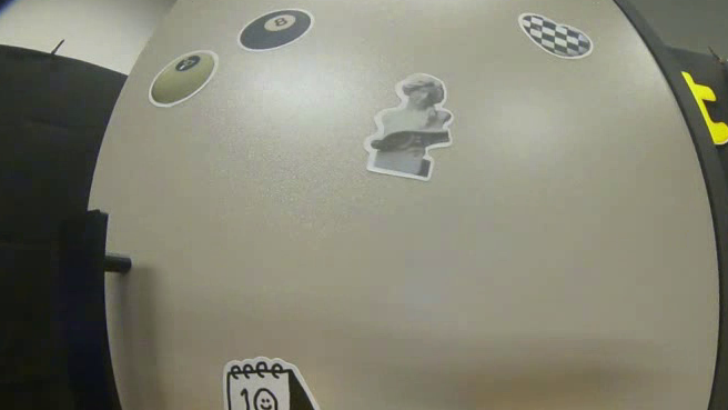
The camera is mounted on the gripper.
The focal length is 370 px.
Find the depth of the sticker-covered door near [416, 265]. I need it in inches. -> 6.0 inches
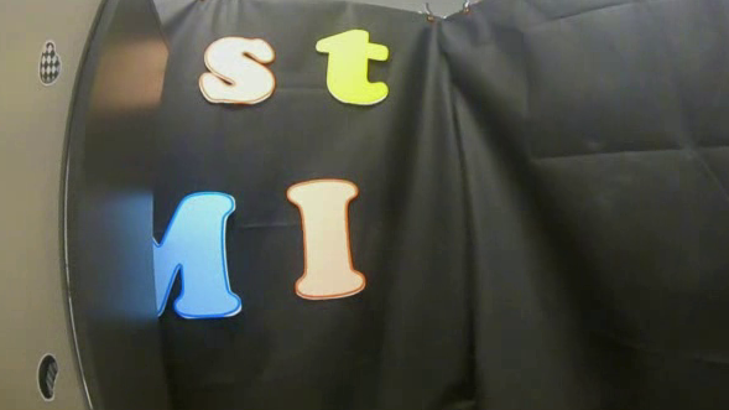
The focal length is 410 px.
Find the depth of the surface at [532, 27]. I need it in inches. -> 31.4 inches
